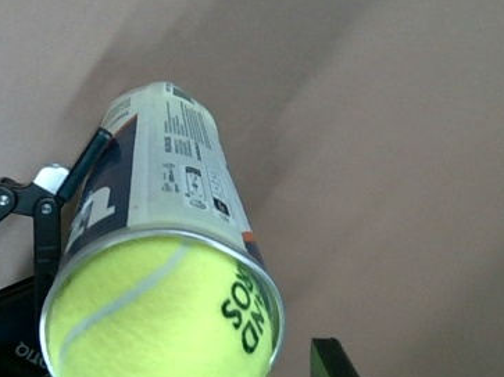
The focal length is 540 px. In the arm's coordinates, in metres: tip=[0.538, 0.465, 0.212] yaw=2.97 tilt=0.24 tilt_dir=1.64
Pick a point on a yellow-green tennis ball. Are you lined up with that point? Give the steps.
Yellow-green tennis ball: pixel (160, 331)
Spot straight below the gripper: (154, 349)
Offset right in the picture ≈ 0.002 m
Offset up in the picture ≈ 0.018 m
Picture right, in the arm's axes = (cos(yaw), sin(yaw)) = (cos(2.97), sin(2.97)) = (-0.985, 0.171)
Picture up, in the arm's axes = (-sin(yaw), cos(yaw)) = (-0.171, -0.985)
Move = offset right × picture right + offset up × picture up = 0.002 × (-0.985, 0.171) + 0.018 × (-0.171, -0.985) = (-0.005, -0.017) m
Goal = tip + move = (0.538, 0.465) + (-0.005, -0.017) = (0.533, 0.448) m
Length of the move = √((-0.005)² + (-0.017)²) = 0.018 m
Lined up (within 0.02 m)? 0.018 < 0.02, so yes
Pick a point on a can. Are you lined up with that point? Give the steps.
Can: pixel (160, 180)
Spot straight below the gripper: (154, 349)
Offset right in the picture ≈ 0.003 m
Offset up in the picture ≈ 0.040 m
Picture right, in the arm's axes = (cos(yaw), sin(yaw)) = (cos(2.97), sin(2.97)) = (-0.985, 0.171)
Picture up, in the arm's axes = (-sin(yaw), cos(yaw)) = (-0.171, -0.985)
Move = offset right × picture right + offset up × picture up = 0.003 × (-0.985, 0.171) + 0.040 × (-0.171, -0.985) = (-0.010, -0.039) m
Goal = tip + move = (0.538, 0.465) + (-0.010, -0.039) = (0.528, 0.426) m
Length of the move = √((-0.010)² + (-0.039)²) = 0.040 m
Lined up (within 0.02 m)? 0.040 ≥ 0.02, so no
